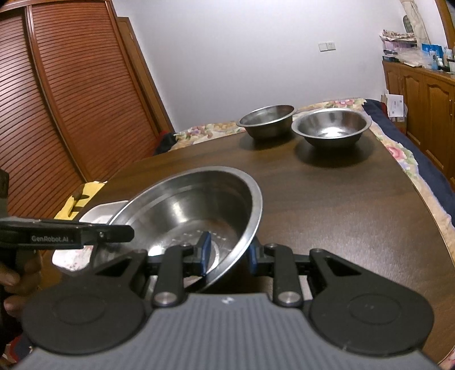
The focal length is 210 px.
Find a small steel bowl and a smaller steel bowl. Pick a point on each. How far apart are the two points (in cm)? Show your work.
Small steel bowl: at (330, 127), depth: about 33.8 cm
Smaller steel bowl: at (278, 123), depth: about 36.7 cm
Offset in the image plane: about 9.3 cm
Depth offset = 36.7 - 33.8 = 2.9 cm
Total distance = sqrt(offset in the image plane^2 + depth offset^2) = sqrt(9.3^2 + 2.9^2) = 9.7 cm
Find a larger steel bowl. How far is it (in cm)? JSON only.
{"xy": [220, 201], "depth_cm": 20.7}
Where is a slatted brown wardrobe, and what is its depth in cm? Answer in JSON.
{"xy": [78, 118], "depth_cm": 87.6}
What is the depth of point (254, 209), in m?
0.143
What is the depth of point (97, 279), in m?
0.057
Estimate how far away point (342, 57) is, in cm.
161.6
